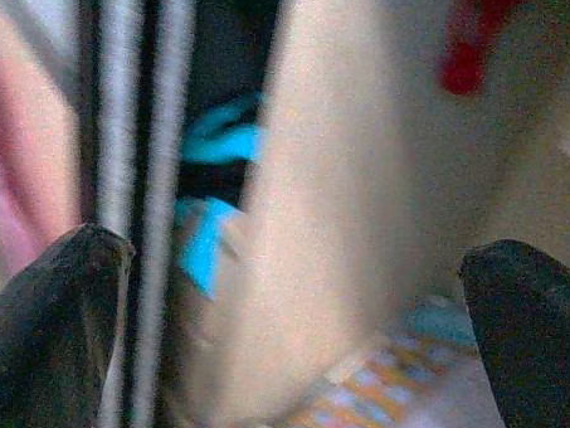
Q1. closer to camera: pixel (x=76, y=251) or pixel (x=312, y=83)?
Options: pixel (x=76, y=251) | pixel (x=312, y=83)
A1. pixel (x=76, y=251)

Q2. Estimate the distance from the camera to pixel (x=506, y=363).
Options: 6.8 in | 3.4 in
A2. 3.4 in

Q3. Find the real distance, not the image one, between pixel (x=76, y=251) and pixel (x=258, y=159).
Options: 21.6 in | 9.2 in | 33.0 in | 14.1 in
A3. 14.1 in

Q4. What's the as-the-crow-flies distance from pixel (x=506, y=363) to pixel (x=312, y=83)?
Options: 13.6 in | 7.1 in | 3.7 in
A4. 13.6 in

